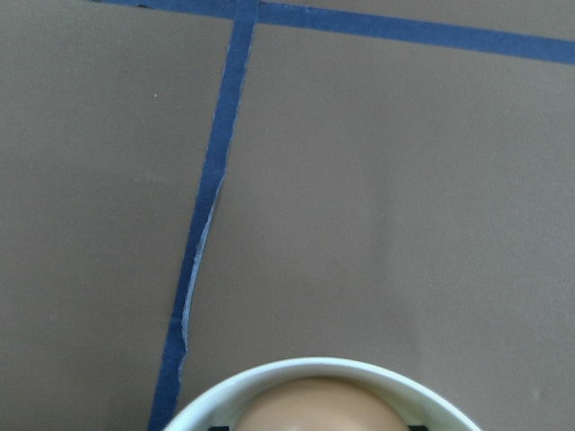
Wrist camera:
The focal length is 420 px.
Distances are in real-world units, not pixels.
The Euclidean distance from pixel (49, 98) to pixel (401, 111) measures 15.7 cm.
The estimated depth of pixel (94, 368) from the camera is 17.5 cm.
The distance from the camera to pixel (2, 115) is 19.1 cm.
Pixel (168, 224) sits 18.0 cm from the camera.
